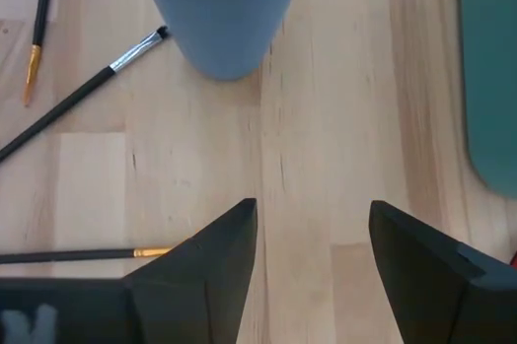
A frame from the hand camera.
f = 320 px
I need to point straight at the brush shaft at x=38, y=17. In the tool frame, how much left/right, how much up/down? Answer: 0.180 m to the left, 0.076 m up
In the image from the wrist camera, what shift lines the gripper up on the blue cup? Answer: 0.040 m to the left, 0.067 m up
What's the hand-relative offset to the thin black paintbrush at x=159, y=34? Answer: 0.103 m to the left, 0.065 m up, 0.151 m forward
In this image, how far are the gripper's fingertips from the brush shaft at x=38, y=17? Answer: 0.241 m
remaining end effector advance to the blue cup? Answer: 0.061 m
